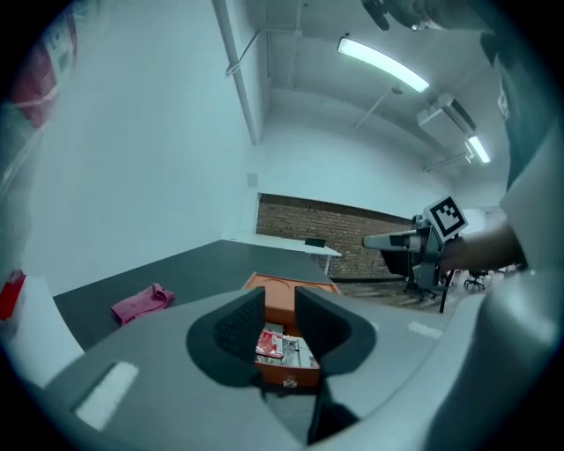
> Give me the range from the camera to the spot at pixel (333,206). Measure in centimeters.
approximately 209.8 centimeters
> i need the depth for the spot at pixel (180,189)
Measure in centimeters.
approximately 56.6 centimeters
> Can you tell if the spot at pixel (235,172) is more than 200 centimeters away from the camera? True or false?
false
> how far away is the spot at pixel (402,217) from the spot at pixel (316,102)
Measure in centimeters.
approximately 255.5 centimeters
